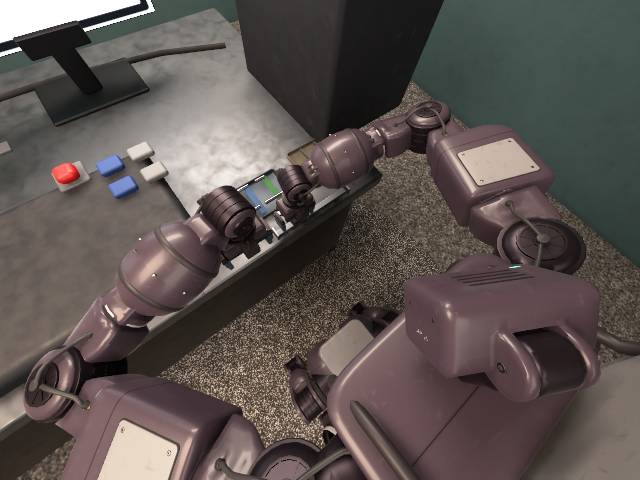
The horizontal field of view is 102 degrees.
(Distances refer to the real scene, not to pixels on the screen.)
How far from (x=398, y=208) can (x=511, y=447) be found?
5.480 ft

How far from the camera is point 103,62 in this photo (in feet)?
3.466

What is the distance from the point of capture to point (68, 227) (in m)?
0.695

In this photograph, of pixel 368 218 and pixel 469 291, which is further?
pixel 368 218

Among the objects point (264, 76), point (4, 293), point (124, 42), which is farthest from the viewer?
point (124, 42)

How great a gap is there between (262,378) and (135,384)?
3.677 ft

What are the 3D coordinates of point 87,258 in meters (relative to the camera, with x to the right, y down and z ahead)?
(-0.594, 0.047, 0.668)

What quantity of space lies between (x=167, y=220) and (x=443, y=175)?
70.6 centimetres

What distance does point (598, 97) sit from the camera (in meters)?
1.496

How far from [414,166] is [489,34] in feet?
3.065

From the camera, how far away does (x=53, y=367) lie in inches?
14.43

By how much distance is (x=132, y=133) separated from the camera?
0.933m

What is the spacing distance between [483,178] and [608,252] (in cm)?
221.0

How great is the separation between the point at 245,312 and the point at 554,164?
91.05 inches

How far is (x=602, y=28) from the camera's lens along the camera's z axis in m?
1.348

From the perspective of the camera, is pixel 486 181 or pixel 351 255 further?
pixel 351 255

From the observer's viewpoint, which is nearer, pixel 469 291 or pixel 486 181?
pixel 469 291

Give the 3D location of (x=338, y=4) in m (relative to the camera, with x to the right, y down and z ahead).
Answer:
(0.040, -0.510, 0.566)

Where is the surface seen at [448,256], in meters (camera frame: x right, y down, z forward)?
(0.841, 0.108, 1.711)

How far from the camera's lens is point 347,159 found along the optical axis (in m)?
0.589

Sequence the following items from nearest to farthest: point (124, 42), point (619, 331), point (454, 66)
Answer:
point (124, 42) → point (619, 331) → point (454, 66)

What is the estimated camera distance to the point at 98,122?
0.939 m

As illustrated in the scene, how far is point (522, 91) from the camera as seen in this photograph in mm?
1759
